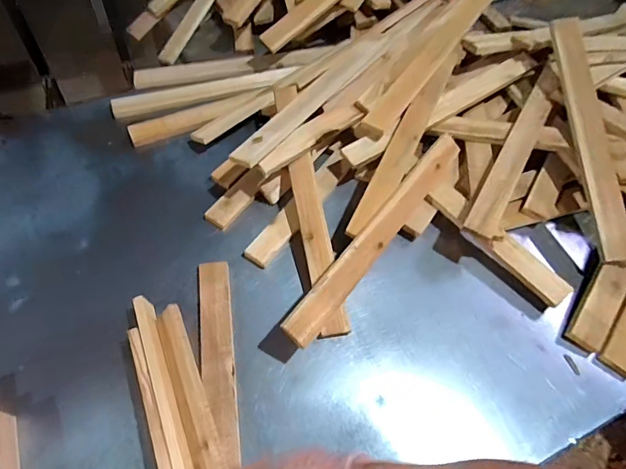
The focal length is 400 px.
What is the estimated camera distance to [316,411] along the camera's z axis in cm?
58.8

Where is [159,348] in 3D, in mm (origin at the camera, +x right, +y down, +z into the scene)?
(-229, 170, 583)

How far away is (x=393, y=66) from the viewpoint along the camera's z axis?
0.90 m

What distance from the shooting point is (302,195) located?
29.05 inches

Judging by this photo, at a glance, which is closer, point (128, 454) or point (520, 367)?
point (128, 454)

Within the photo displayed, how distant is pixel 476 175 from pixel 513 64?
0.33 meters

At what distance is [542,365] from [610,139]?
46.0 cm

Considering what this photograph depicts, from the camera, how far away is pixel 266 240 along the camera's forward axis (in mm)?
724

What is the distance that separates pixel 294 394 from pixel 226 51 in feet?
2.98

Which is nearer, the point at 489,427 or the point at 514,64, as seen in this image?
the point at 489,427

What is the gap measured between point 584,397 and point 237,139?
78.3 cm

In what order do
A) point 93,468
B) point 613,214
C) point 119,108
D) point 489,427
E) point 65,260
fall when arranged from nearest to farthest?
point 93,468 → point 489,427 → point 65,260 → point 613,214 → point 119,108

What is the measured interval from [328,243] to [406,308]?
0.573 feet

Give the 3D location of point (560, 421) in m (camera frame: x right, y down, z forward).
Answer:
(0.367, 0.280, 0.628)

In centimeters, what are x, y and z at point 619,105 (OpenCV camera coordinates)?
(67.2, -28.4, 93.4)

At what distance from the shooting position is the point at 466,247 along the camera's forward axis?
784 millimetres

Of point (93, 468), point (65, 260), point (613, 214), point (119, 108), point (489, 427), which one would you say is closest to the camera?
point (93, 468)

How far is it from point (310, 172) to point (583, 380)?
55.9 centimetres

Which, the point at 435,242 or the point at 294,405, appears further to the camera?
the point at 435,242

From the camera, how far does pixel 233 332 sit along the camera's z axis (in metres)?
0.64

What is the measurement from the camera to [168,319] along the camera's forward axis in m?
0.60

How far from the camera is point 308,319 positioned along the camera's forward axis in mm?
584

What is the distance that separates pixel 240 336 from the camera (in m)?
0.65
